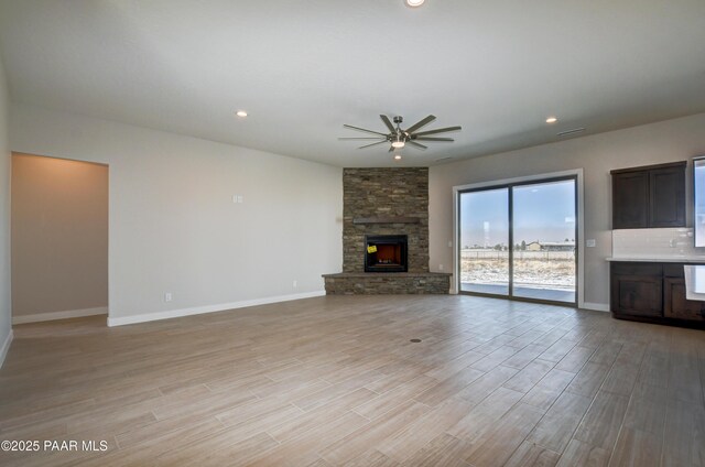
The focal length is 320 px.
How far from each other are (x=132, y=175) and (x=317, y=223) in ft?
11.9

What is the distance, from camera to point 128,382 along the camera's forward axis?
2754 millimetres

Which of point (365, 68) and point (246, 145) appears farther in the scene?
point (246, 145)

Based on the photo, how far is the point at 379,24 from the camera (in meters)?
2.58

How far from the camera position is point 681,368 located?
2980 millimetres

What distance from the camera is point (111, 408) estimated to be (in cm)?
232

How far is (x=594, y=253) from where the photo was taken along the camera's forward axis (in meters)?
5.46

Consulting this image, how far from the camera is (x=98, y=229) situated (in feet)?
18.6

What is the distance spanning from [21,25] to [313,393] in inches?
151

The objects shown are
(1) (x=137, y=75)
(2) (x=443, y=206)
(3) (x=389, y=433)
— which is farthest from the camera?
(2) (x=443, y=206)

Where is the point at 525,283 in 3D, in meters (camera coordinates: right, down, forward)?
(3.49, 1.01, 6.34)

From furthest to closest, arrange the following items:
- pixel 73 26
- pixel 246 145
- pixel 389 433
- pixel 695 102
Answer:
pixel 246 145
pixel 695 102
pixel 73 26
pixel 389 433

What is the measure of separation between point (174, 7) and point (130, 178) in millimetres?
3343

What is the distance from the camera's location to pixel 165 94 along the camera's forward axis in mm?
3830

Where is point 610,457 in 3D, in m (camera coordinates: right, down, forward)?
(1.44, 1.25, 1.76)

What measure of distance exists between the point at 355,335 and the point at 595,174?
16.3ft

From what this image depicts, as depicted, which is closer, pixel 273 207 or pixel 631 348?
pixel 631 348

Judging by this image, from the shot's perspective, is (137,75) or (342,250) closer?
(137,75)

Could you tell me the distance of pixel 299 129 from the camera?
5055 millimetres

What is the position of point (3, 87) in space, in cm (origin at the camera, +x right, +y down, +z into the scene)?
(-373, -156, 338)

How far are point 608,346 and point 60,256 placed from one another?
8065 millimetres

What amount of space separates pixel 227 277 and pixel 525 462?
528 centimetres

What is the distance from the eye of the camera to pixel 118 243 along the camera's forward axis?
4734 mm
